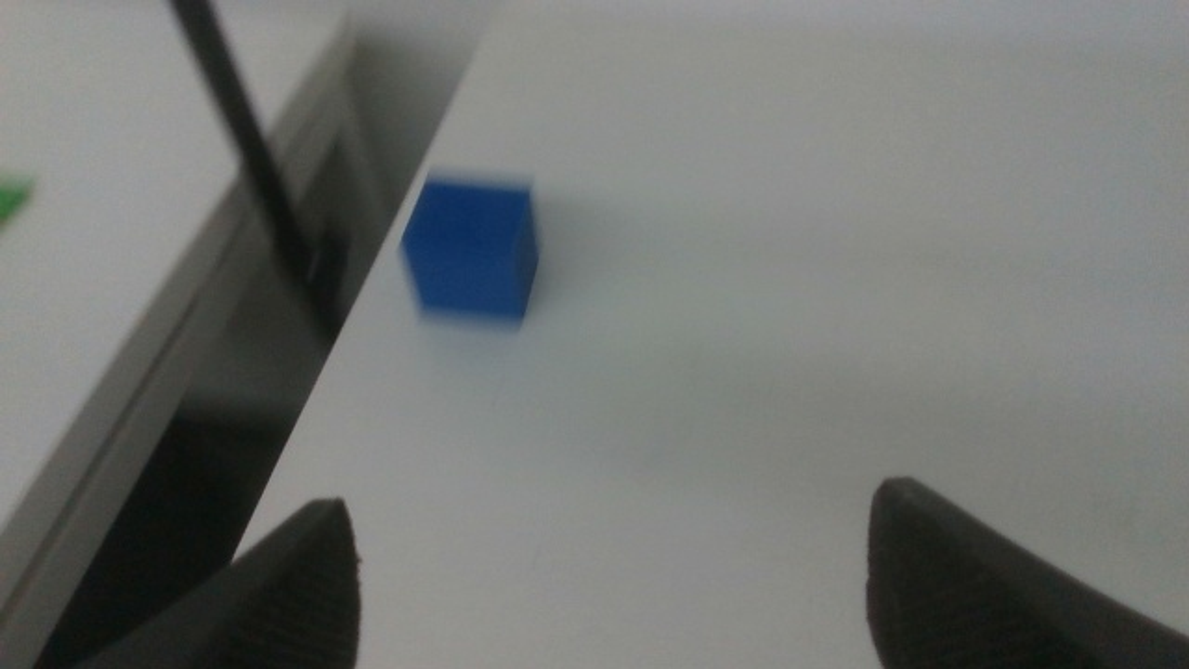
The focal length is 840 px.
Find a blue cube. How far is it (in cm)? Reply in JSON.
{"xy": [472, 249], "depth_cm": 36.8}
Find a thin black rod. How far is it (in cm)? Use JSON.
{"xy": [244, 129], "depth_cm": 44.7}
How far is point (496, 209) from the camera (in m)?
0.382
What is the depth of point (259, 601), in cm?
8.7
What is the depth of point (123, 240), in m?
0.433
